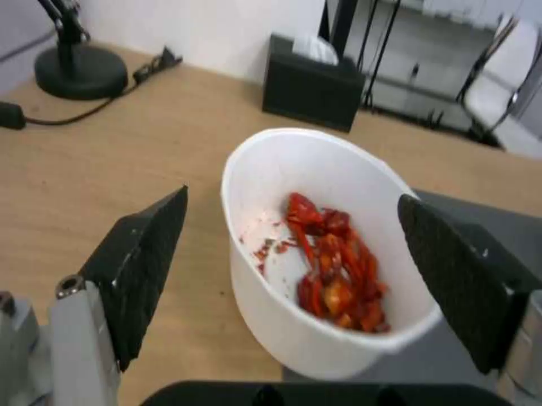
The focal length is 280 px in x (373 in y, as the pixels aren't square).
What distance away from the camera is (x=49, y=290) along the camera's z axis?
26.9 cm

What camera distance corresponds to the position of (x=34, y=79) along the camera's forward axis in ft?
1.594

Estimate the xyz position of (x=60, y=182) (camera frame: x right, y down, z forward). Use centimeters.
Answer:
(-27.3, -2.2, 35.3)

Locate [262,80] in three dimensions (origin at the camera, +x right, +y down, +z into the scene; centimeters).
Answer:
(-2.1, -23.6, 69.1)

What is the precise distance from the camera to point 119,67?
1.720ft

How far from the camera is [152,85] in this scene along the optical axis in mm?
562

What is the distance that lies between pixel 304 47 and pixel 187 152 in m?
0.311

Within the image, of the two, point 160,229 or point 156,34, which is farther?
point 156,34

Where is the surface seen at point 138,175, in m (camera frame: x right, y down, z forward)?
(-0.190, -0.033, 0.393)

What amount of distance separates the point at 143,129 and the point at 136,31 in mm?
304

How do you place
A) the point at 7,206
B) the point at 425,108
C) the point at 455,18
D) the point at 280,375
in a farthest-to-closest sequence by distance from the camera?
the point at 425,108, the point at 455,18, the point at 7,206, the point at 280,375

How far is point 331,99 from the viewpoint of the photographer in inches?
23.28

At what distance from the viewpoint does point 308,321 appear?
0.198 m

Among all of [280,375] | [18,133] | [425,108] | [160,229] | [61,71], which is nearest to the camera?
[160,229]

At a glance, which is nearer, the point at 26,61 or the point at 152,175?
the point at 152,175

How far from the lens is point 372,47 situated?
282.3 cm

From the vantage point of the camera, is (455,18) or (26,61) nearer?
(26,61)

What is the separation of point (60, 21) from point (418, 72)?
10.836 feet

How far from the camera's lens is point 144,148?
17.01 inches

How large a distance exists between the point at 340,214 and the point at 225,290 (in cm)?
16.9

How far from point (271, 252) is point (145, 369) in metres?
0.163

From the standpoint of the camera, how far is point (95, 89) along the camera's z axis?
476 millimetres

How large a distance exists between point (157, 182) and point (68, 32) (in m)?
0.288
